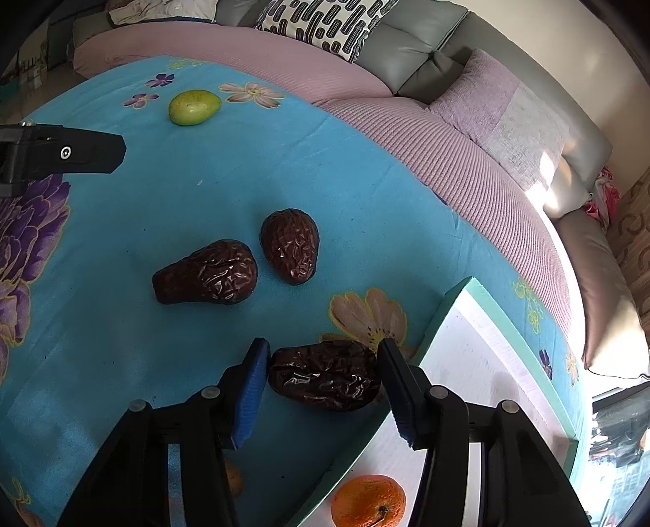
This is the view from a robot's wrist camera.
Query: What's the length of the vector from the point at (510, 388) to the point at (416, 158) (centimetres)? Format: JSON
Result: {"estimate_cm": 30.9}
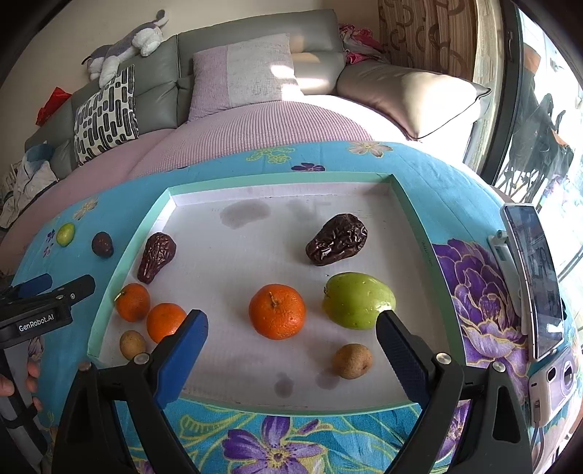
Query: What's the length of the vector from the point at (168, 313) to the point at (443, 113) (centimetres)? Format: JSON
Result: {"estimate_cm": 61.9}
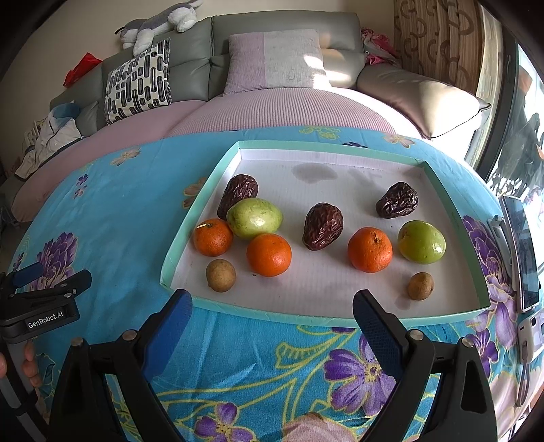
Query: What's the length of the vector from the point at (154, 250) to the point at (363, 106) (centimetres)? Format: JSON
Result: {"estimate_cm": 60.7}
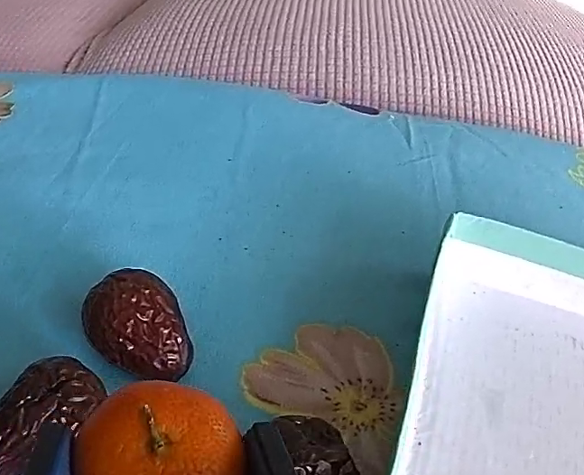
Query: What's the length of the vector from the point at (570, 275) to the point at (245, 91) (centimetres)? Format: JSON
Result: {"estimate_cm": 21.8}
